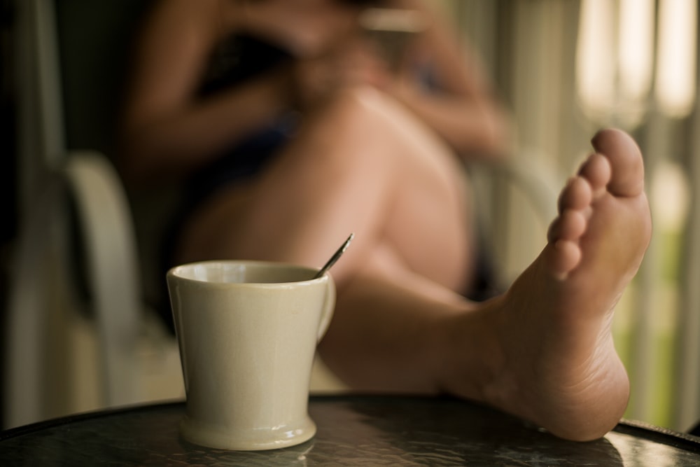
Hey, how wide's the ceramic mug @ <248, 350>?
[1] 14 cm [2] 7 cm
2
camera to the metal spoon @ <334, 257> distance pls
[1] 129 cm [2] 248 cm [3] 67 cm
3
